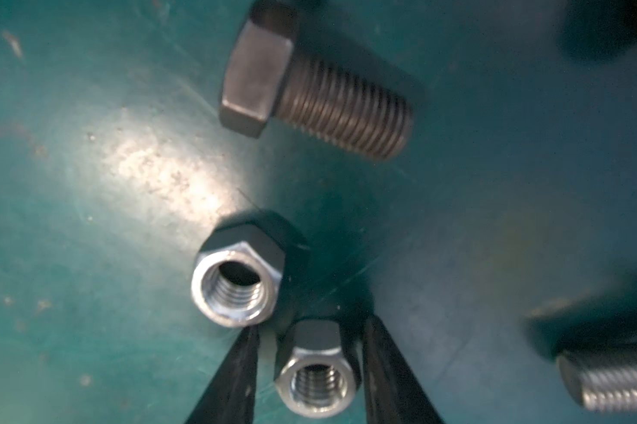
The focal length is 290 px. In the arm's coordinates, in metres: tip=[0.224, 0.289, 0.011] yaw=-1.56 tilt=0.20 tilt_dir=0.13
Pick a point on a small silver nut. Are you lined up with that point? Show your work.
Small silver nut: pixel (316, 378)
Spot straight below the gripper: (313, 355)
Offset right in the picture ≈ 0.001 m
Offset up in the picture ≈ -0.004 m
Picture right, in the arm's axes = (cos(yaw), sin(yaw)) = (cos(-1.56), sin(-1.56)) = (0.011, -1.000)
Picture up, in the arm's axes = (-sin(yaw), cos(yaw)) = (1.000, 0.011)
Move = offset right · picture right + offset up · picture up = 0.001 · (0.011, -1.000) + (-0.004) · (1.000, 0.011) = (-0.004, -0.001) m
New position = tip + move = (0.224, 0.289) + (-0.004, -0.001) = (0.220, 0.288) m
Distance to move = √((-0.004)² + (-0.001)²) = 0.004 m
Lined up (within 0.02 m)? 0.004 < 0.02, so yes
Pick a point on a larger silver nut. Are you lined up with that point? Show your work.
Larger silver nut: pixel (233, 284)
Spot straight below the gripper: (313, 355)
Offset right in the picture ≈ -0.025 m
Offset up in the picture ≈ 0.024 m
Picture right, in the arm's axes = (cos(yaw), sin(yaw)) = (cos(-1.56), sin(-1.56)) = (0.011, -1.000)
Picture up, in the arm's axes = (-sin(yaw), cos(yaw)) = (1.000, 0.011)
Move = offset right · picture right + offset up · picture up = -0.025 · (0.011, -1.000) + 0.024 · (1.000, 0.011) = (0.024, 0.025) m
New position = tip + move = (0.224, 0.289) + (0.024, 0.025) = (0.248, 0.314) m
Distance to move = √(0.024² + 0.025²) = 0.035 m
Lined up (within 0.02 m)? 0.035 ≥ 0.02, so no
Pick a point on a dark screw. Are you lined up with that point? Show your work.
Dark screw: pixel (307, 89)
Spot straight below the gripper: (313, 355)
Offset right in the picture ≈ -0.003 m
Offset up in the picture ≈ 0.077 m
Picture right, in the arm's axes = (cos(yaw), sin(yaw)) = (cos(-1.56), sin(-1.56)) = (0.011, -1.000)
Picture up, in the arm's axes = (-sin(yaw), cos(yaw)) = (1.000, 0.011)
Move = offset right · picture right + offset up · picture up = -0.003 · (0.011, -1.000) + 0.077 · (1.000, 0.011) = (0.077, 0.004) m
New position = tip + move = (0.224, 0.289) + (0.077, 0.004) = (0.301, 0.293) m
Distance to move = √(0.077² + 0.004²) = 0.077 m
Lined up (within 0.02 m)? 0.077 ≥ 0.02, so no
